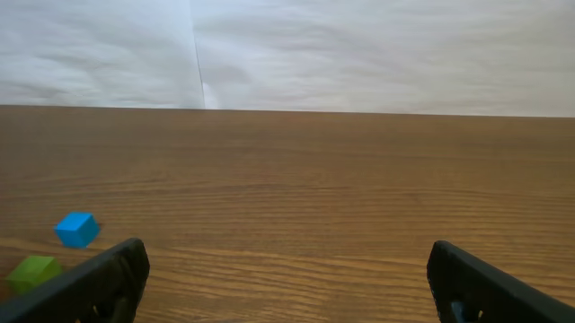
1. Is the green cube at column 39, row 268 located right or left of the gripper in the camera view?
left
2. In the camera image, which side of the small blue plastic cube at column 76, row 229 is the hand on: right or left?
right
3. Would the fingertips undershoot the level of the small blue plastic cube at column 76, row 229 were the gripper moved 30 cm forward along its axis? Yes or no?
no
